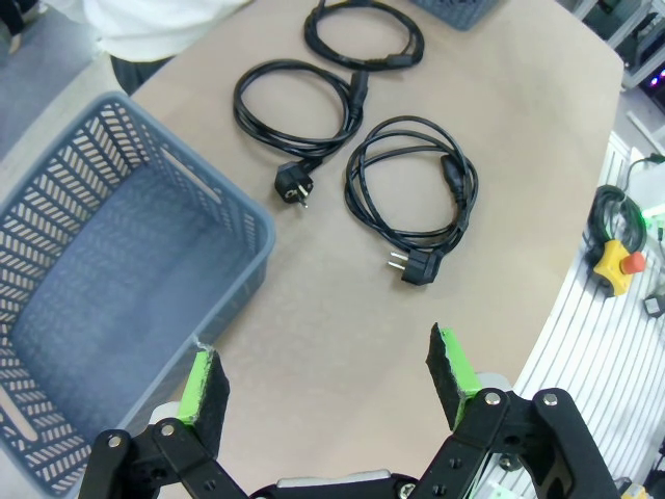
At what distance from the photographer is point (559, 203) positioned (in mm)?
456

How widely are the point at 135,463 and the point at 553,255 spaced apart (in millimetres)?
492

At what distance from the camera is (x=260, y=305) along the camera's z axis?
0.377 meters

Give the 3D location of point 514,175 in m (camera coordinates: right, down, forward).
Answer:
(0.239, -0.106, 0.456)

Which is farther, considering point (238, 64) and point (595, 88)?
point (595, 88)

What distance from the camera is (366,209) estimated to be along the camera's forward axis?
414 mm

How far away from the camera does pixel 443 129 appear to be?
1.502ft

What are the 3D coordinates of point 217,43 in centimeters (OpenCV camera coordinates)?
(-16.4, -29.6, 45.2)

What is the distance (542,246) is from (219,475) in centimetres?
47.0

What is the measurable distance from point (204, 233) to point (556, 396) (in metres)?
0.364

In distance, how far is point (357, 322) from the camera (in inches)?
15.15

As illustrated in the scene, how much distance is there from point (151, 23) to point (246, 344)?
1.446 feet

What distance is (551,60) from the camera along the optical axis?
1.756ft

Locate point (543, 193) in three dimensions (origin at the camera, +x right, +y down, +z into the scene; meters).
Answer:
(0.285, -0.083, 0.456)

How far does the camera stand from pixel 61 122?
1.078 m

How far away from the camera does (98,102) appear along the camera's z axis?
277 mm

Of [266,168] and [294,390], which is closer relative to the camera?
[294,390]

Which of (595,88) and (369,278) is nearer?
(369,278)

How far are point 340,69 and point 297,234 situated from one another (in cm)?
23.8

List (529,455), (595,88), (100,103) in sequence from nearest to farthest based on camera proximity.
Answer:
(529,455)
(100,103)
(595,88)

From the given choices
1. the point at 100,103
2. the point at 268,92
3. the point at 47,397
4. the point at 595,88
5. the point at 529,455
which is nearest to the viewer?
the point at 529,455

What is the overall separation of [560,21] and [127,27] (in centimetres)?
80.5

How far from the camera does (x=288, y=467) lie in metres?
0.339
